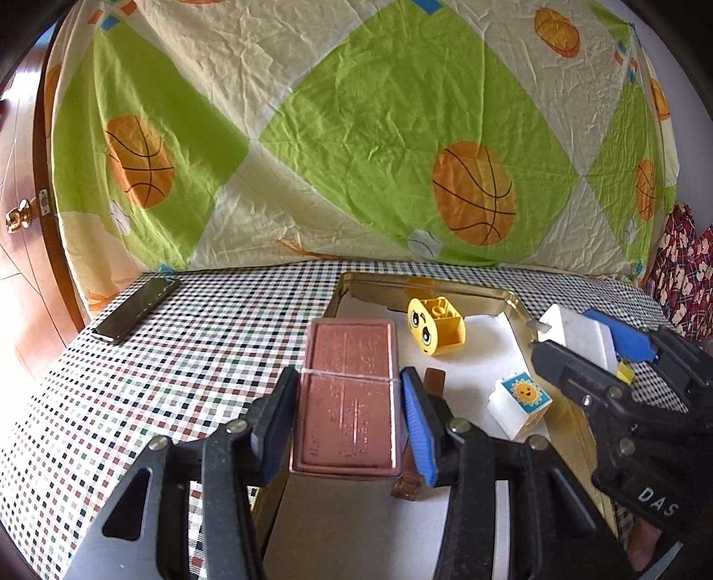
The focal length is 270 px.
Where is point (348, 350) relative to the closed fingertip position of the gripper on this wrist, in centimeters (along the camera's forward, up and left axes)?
(-1.0, 1.5, 0.0)

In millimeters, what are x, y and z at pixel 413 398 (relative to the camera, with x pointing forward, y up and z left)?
(96, -35, -24)

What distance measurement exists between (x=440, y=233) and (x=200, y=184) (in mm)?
364

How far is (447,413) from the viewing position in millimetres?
85

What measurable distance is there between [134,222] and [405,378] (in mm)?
458

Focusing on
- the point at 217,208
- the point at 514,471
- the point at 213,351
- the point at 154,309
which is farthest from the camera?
the point at 217,208

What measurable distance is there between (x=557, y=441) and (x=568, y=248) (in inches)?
16.92

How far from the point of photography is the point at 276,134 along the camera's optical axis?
0.985 feet

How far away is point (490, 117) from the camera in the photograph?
281 millimetres

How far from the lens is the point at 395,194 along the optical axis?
35.0 cm

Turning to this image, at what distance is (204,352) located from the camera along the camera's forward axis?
248 millimetres

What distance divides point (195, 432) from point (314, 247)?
31.5 centimetres

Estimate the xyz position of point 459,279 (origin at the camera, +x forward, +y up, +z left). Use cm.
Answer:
(39.5, 3.9, -17.1)

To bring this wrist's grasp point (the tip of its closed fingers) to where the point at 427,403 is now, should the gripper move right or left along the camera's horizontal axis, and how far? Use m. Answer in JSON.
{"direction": "right", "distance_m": 0.028}

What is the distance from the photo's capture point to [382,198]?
357 millimetres

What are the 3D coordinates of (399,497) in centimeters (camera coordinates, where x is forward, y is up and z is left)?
(13.2, -11.5, -3.0)

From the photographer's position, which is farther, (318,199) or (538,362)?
(318,199)

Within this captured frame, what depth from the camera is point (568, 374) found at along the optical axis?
0.280ft

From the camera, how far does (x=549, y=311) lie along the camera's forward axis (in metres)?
0.116

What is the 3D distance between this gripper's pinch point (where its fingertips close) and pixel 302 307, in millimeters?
207

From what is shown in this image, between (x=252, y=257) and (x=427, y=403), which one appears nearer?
(x=427, y=403)

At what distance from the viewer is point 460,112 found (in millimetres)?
281

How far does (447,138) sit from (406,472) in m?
0.376

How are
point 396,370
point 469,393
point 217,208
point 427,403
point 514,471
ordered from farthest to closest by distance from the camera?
point 217,208, point 469,393, point 396,370, point 427,403, point 514,471

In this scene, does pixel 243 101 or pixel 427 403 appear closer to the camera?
pixel 427 403

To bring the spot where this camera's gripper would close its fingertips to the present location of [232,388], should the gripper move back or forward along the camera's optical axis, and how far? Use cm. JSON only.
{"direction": "forward", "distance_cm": 8.3}

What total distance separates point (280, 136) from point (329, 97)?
82 millimetres
